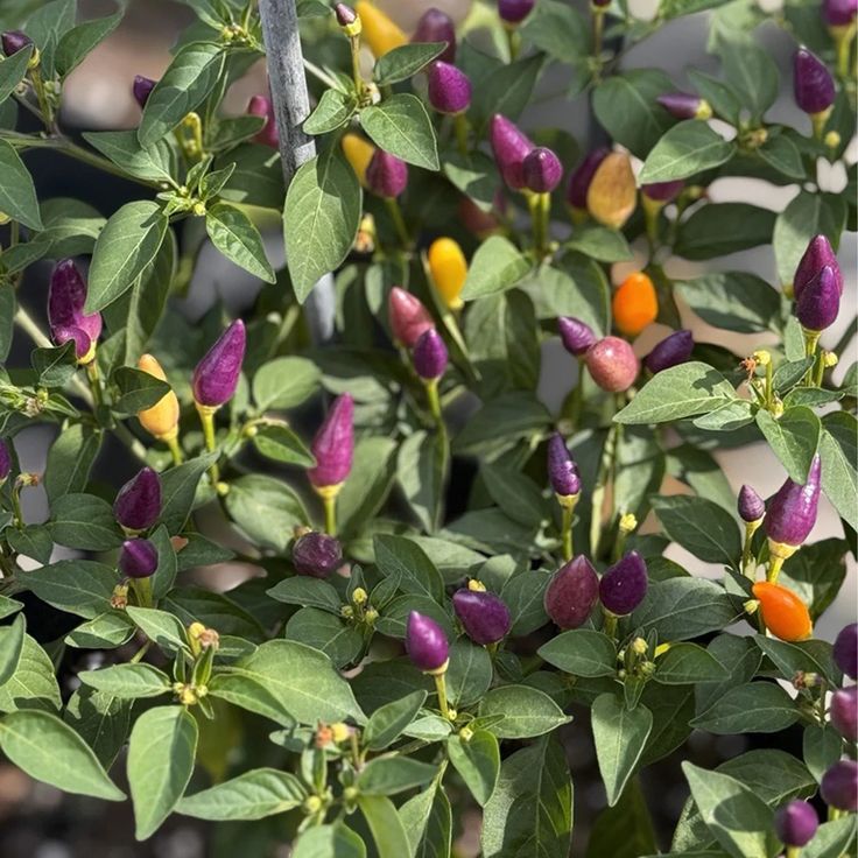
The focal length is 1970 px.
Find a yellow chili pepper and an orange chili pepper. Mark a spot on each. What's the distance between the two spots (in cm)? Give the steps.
Yellow chili pepper: pixel (448, 271), depth ≈ 58.4 cm
Orange chili pepper: pixel (634, 304), depth ≈ 56.8 cm
Difference in the image plane ≈ 5.5 cm
Depth difference = 58.4 - 56.8 = 1.6 cm
Straight-line distance = sqrt(difference in the image plane^2 + depth difference^2) = sqrt(5.5^2 + 1.6^2) = 5.7 cm
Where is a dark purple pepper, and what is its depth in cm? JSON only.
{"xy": [333, 444], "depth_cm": 53.9}
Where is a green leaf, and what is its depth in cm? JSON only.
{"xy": [320, 218], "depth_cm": 50.7}
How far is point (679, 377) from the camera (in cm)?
48.9
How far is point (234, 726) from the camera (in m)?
0.627
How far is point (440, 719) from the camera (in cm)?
47.1
